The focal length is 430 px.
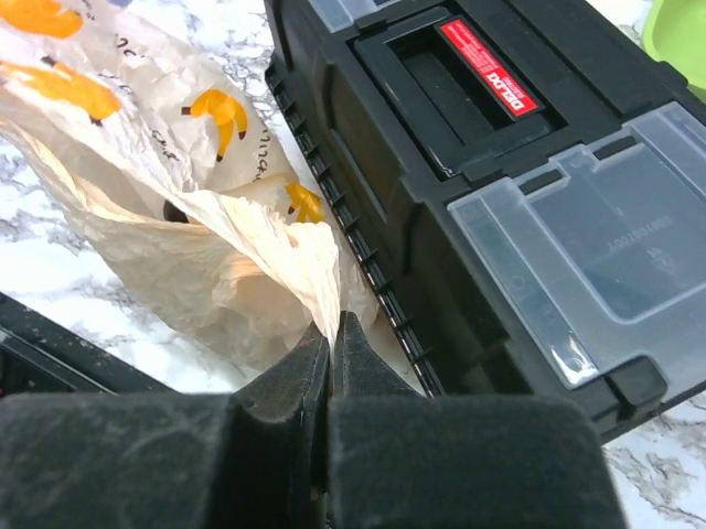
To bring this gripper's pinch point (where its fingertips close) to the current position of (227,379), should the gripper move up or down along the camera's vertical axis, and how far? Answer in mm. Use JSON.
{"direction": "down", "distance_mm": 86}

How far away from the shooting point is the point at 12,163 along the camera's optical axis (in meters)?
0.548

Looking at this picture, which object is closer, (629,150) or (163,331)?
(629,150)

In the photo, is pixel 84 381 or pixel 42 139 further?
pixel 84 381

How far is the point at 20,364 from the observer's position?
430mm

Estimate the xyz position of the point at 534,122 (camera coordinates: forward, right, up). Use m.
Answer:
(0.235, 0.097, 0.079)

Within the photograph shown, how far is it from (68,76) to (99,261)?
313 millimetres

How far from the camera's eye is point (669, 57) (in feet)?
1.640

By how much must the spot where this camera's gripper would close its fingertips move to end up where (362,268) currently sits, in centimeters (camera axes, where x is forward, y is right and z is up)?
(17.2, 1.1, 1.9)

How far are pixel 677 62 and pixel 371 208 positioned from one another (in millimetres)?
461

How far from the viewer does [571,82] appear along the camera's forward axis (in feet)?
0.799

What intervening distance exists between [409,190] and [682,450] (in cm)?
31.9

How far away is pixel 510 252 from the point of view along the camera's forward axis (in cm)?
20.4

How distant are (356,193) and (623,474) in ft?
0.999

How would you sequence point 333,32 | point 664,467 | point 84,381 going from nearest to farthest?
point 333,32 < point 664,467 < point 84,381

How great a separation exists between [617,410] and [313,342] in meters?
0.138

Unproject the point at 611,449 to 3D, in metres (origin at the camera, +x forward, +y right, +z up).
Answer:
(0.348, 0.208, -0.148)

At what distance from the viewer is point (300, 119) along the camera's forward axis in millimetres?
377

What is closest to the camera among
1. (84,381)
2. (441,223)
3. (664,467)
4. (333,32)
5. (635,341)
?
(635,341)

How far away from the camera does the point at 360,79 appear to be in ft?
0.859

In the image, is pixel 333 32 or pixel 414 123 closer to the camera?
pixel 414 123

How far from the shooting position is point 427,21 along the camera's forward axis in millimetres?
277

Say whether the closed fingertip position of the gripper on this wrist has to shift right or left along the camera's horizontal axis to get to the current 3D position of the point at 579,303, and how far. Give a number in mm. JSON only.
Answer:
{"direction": "right", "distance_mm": 105}

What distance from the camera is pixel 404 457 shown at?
31 mm

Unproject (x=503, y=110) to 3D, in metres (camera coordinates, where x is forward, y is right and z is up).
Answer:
(0.242, 0.083, 0.088)

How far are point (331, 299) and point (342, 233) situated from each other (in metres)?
0.202

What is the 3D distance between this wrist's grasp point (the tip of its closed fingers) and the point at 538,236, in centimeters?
11.4
